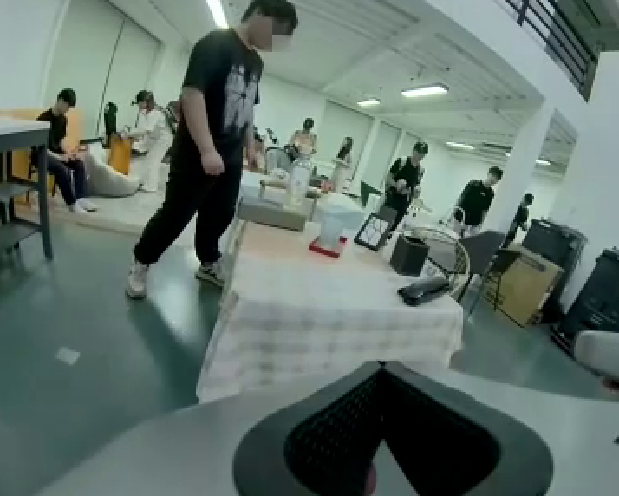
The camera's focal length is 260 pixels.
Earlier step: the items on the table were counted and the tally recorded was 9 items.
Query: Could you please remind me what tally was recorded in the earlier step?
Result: The recorded tally was 9 items.
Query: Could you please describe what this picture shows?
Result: A tilted wide-angle view shows a person in dark clothes standing beside a table with a checked cloth and various objects, with several other people in the background of a white-walled room with a green floor.
Query: The tray at pixel [326, 247] nearer to the lens than the surface at [181, 325]? Return JSON.
Result: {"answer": true}
Query: The surface at [415, 73] is further than the surface at [512, 269] by how much (feet)? Return JSON.
Result: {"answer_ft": 4.5}
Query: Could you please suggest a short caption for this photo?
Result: People stand and sit around a large bright room, seen from above a dark gripper.
Query: what depth is the surface at [366, 26] at
In feet, please. Return JSON.
Result: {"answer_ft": 8.4}
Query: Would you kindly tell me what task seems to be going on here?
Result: The exact task isn't clear, but a gripper appears to be facing a cloth-covered table with assorted items on it.
